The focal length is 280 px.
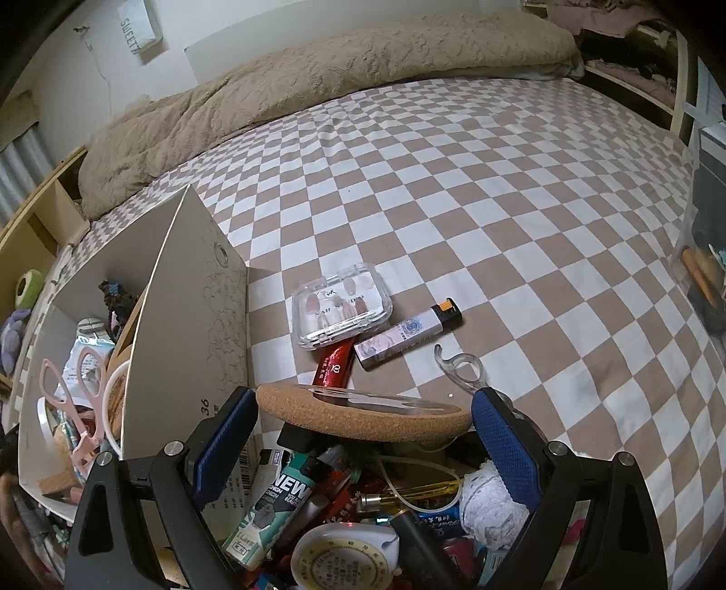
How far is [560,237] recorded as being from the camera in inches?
8.55

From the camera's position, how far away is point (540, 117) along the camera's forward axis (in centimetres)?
37.6

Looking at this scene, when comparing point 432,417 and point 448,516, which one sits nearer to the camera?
point 432,417

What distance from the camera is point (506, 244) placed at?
226 millimetres

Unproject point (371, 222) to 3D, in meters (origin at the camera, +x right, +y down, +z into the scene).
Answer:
(0.006, -0.093, 0.280)

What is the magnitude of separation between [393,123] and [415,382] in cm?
46.3

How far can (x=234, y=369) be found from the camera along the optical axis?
190mm

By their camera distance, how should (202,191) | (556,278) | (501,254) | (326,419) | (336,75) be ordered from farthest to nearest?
(336,75) > (202,191) > (501,254) > (556,278) > (326,419)

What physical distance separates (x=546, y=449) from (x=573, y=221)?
0.267 metres

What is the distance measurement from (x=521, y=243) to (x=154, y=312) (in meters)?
0.283

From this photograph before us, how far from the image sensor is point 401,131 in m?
0.401

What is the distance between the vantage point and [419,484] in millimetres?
138

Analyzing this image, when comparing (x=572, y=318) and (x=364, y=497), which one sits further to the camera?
(x=572, y=318)

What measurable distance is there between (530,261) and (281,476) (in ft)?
0.813

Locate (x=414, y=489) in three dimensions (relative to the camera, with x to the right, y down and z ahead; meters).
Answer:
(0.026, 0.095, 0.127)

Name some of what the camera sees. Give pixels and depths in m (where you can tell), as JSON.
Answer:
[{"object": "round cork coaster", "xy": [363, 411], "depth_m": 0.095}, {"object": "tan quilt", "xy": [318, 59]}, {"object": "red tube", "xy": [336, 366], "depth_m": 0.191}, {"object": "brown-and-white checked bedspread", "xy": [454, 191], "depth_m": 0.284}, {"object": "container", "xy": [191, 318], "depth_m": 0.153}, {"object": "lighter", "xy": [409, 334], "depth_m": 0.187}]

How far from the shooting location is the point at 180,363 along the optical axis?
13.0 centimetres

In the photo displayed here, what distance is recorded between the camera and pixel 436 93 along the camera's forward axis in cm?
51.3
